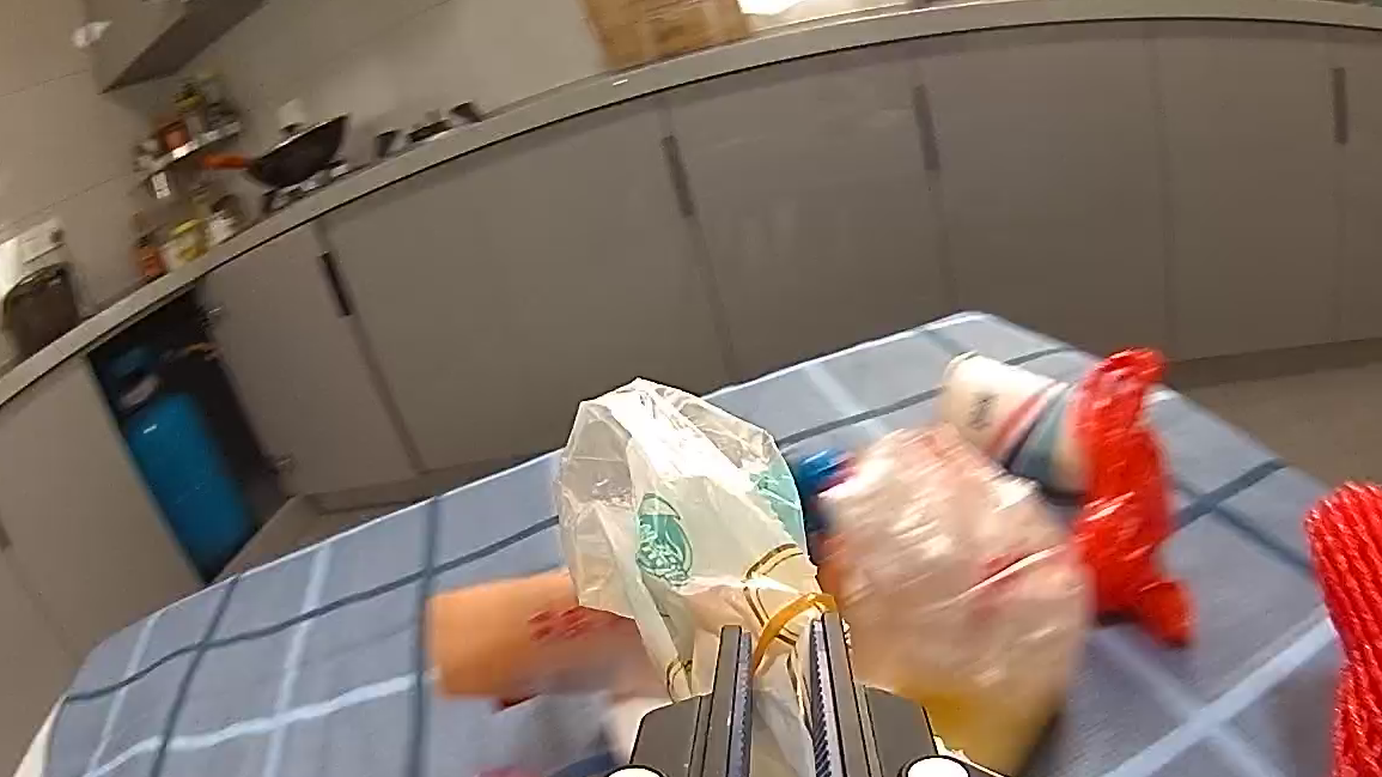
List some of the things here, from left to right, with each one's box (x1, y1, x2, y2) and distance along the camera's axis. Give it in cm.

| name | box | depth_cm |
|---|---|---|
| blue gas cylinder | [116, 353, 252, 577] | 137.1 |
| black frying pan | [205, 116, 348, 190] | 144.1 |
| orange package | [426, 570, 664, 704] | 25.4 |
| clear plastic bag | [821, 425, 1090, 775] | 21.6 |
| white and blue canister | [938, 353, 1086, 498] | 36.6 |
| red plastic bag | [1071, 348, 1193, 645] | 28.4 |

